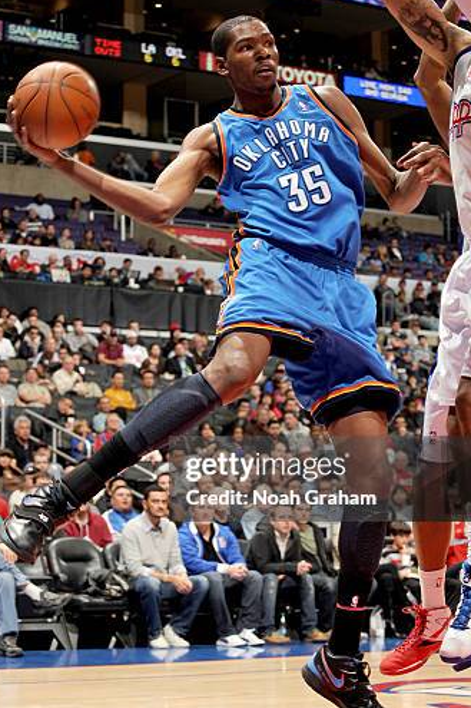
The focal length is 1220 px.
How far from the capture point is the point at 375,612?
37.0 feet

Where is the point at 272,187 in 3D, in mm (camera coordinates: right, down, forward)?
(140, -626, 4568)

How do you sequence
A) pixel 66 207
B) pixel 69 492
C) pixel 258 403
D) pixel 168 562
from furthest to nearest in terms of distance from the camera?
pixel 66 207 → pixel 258 403 → pixel 168 562 → pixel 69 492

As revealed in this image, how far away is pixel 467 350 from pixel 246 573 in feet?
19.8

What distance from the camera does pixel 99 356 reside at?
52.2 feet

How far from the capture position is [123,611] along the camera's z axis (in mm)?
9828

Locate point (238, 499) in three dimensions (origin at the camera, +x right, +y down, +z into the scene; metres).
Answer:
(0.03, 1.35, 11.39)

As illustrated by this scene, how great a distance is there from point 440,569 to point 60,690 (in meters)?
2.93

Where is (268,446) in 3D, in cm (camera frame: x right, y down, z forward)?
(37, 104, 1373)

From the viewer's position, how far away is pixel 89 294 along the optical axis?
17.6m

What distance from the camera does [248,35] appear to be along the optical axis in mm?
4593

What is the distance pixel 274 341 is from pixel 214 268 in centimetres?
1799

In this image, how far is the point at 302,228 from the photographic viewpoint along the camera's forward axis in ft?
14.8

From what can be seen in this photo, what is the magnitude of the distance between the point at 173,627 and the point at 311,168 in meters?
6.19

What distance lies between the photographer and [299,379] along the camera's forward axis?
4514 mm

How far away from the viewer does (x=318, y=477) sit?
12703mm

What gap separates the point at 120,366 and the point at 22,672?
320 inches

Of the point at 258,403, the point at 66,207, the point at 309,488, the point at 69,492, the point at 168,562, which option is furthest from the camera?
the point at 66,207

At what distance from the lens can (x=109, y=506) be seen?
11223 millimetres

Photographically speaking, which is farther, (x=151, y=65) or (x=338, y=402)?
(x=151, y=65)

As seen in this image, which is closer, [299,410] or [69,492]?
[69,492]

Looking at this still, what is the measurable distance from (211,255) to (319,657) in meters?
20.3
